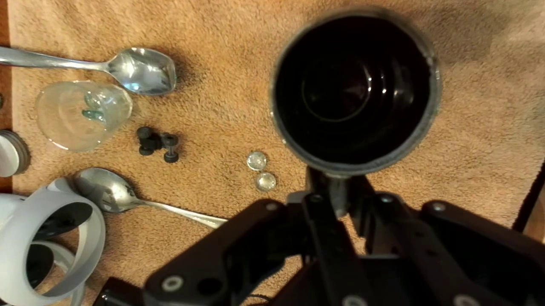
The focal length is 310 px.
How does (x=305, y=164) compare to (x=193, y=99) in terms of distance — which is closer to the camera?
(x=193, y=99)

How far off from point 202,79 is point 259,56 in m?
0.054

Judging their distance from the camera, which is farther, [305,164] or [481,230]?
[305,164]

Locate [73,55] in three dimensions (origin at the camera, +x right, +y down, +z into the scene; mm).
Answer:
(-169, -83, 262)

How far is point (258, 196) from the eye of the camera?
309 mm

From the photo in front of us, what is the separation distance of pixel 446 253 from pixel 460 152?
9.69 inches

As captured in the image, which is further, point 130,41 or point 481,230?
point 130,41

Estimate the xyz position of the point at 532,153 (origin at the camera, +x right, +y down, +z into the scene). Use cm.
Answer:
(24.8, -0.1, 30.2)

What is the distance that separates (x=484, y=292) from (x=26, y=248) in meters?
0.284

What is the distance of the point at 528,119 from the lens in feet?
0.952

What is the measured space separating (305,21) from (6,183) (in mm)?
321

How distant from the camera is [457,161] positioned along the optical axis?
29.9cm

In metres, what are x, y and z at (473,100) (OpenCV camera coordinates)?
(0.180, -0.049, 0.283)

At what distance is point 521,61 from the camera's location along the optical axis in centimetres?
27.3

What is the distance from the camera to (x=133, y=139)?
0.940 feet

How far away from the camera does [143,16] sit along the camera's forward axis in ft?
0.840

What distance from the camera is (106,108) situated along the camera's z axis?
233 millimetres

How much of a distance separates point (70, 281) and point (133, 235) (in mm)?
64

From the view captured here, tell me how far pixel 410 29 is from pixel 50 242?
360mm

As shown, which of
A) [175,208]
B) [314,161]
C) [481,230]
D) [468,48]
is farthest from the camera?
[175,208]

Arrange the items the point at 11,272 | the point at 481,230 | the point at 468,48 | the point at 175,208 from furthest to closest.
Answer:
1. the point at 175,208
2. the point at 468,48
3. the point at 11,272
4. the point at 481,230

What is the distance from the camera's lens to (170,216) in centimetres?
31.5

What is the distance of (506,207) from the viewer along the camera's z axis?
0.319 m
